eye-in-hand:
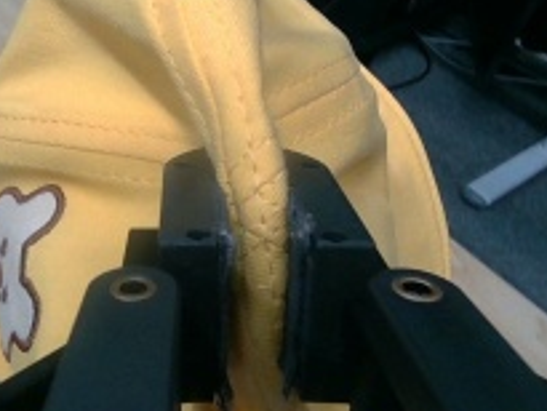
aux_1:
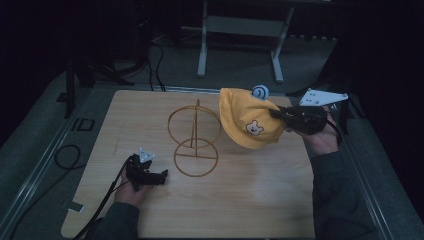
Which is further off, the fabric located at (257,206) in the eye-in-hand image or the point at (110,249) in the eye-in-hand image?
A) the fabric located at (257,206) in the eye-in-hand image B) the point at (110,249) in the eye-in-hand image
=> B) the point at (110,249) in the eye-in-hand image
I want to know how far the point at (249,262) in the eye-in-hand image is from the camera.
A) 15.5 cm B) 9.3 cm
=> B) 9.3 cm
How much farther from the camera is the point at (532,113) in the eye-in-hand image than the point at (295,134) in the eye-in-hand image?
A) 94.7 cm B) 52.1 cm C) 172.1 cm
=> C) 172.1 cm
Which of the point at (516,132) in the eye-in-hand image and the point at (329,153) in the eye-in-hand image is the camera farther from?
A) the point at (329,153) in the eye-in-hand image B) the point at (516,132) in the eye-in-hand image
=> B) the point at (516,132) in the eye-in-hand image
